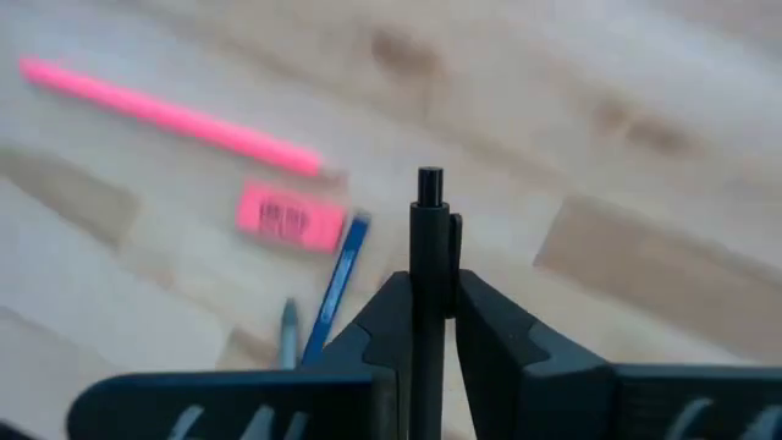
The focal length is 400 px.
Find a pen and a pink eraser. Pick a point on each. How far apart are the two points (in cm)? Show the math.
Pen: pixel (429, 246), depth ≈ 9.8 cm
Pink eraser: pixel (290, 218), depth ≈ 19.1 cm
Offset across the image ≈ 6.0 cm
Depth offset = 19.1 - 9.8 = 9.3 cm
Total distance = √(offset across the image² + depth offset²) = √(6.0² + 9.3²) = 11.1 cm
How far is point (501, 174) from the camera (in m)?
0.188
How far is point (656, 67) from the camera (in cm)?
18.6
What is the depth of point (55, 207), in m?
0.200
